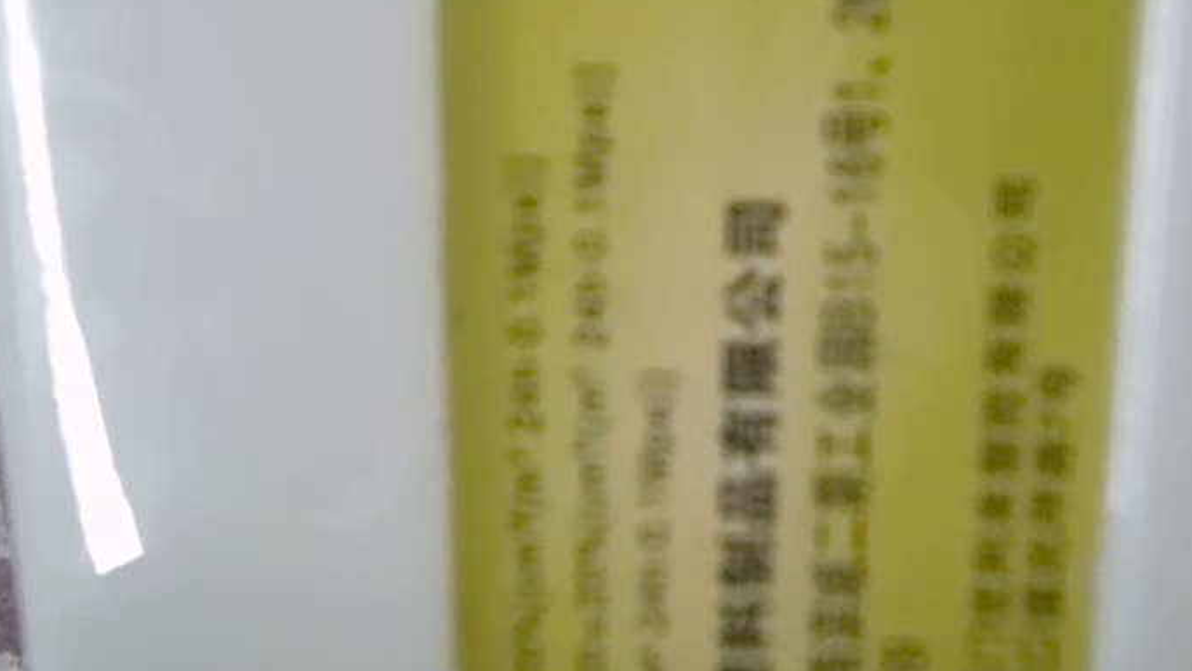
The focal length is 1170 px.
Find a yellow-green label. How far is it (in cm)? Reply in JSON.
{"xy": [789, 79], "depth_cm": 4.8}
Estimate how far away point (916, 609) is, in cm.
5.2
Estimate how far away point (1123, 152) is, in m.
0.048
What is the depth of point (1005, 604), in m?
0.051
